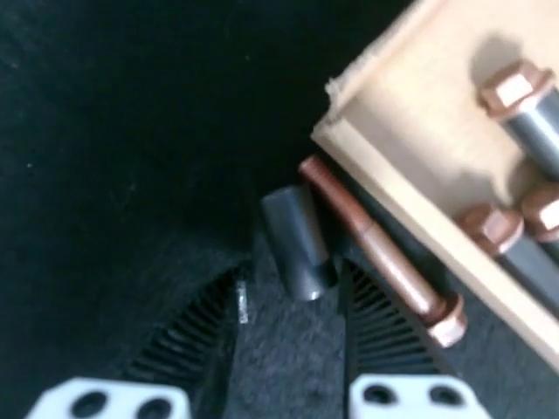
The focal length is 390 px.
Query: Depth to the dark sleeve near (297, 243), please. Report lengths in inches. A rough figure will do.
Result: 5
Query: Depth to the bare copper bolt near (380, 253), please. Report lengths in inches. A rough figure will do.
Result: 5
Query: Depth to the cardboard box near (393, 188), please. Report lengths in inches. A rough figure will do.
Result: 4
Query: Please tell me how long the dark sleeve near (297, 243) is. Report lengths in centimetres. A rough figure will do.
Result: 4
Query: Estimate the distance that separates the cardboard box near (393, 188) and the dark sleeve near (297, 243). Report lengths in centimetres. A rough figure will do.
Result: 3
